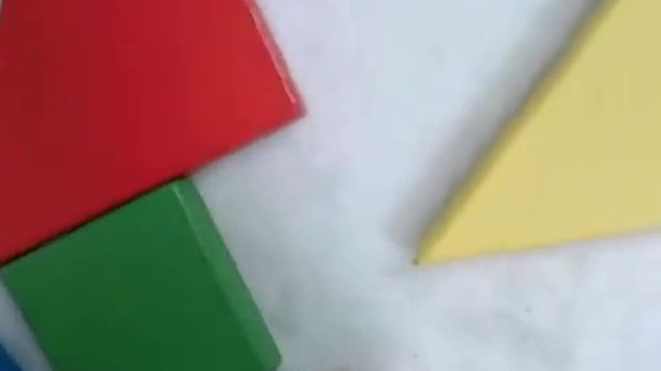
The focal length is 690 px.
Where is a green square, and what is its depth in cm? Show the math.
Pixel: (138, 305)
Opposite edges: (50, 363), (237, 270)
Apparent span = √((237 − 50)² + (363 − 270)²) = 209 px
Actual span ≈ 3.7 cm
Depth = focal length × actual span / apparent span = 690 × 3.7 / 209 = 12.2 cm
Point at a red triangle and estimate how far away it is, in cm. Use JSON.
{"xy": [134, 68], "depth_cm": 11.1}
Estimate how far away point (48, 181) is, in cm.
11.7
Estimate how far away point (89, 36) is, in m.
0.111
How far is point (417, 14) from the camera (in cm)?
11.0
